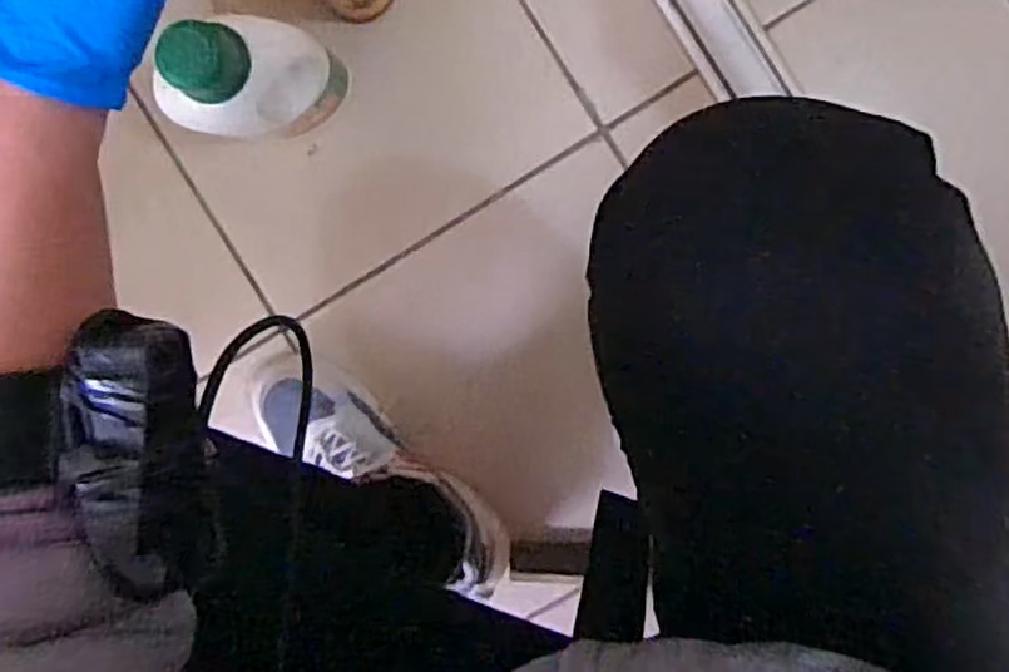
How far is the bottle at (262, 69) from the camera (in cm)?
63.1
